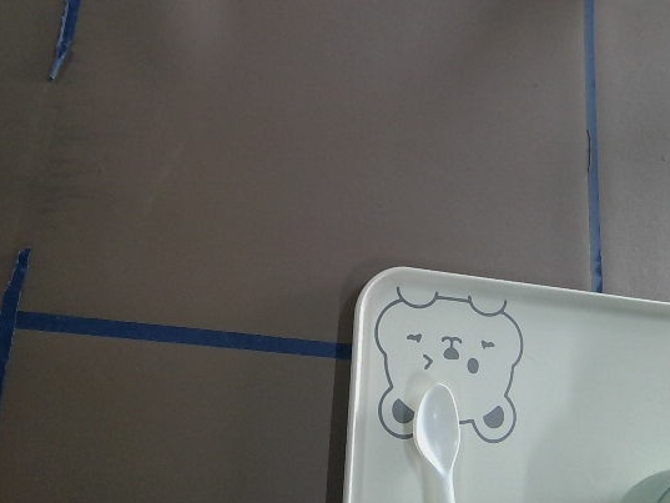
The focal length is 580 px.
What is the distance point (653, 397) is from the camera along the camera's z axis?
0.438 m

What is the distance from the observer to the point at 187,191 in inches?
14.14

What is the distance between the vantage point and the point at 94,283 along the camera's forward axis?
1.090 ft

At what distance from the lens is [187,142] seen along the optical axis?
0.365 m

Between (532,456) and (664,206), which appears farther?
(664,206)

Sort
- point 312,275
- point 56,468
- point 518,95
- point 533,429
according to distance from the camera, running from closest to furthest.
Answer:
1. point 56,468
2. point 312,275
3. point 533,429
4. point 518,95

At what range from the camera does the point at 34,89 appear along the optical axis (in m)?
0.342

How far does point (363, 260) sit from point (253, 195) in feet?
0.276

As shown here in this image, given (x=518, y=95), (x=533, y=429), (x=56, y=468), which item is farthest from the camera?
(x=518, y=95)

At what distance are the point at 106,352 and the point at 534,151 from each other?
1.100ft

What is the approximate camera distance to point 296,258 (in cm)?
37.3

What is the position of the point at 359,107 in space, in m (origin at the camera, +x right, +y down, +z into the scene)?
(0.017, -0.101, 0.408)

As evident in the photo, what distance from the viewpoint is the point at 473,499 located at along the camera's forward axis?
14.86 inches

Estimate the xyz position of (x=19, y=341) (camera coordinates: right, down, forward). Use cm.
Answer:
(-17.3, 4.9, 31.5)

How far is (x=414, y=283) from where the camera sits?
0.393m

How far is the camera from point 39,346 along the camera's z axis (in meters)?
0.317

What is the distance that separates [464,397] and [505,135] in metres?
0.198

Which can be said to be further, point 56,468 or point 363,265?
point 363,265

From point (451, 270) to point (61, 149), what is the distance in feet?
0.859

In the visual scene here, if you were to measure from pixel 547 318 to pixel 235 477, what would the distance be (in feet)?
0.795

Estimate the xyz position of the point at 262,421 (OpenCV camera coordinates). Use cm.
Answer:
(-4.3, 10.2, 34.7)

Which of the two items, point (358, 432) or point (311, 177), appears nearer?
point (358, 432)

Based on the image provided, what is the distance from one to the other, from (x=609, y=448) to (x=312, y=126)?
1.019 feet
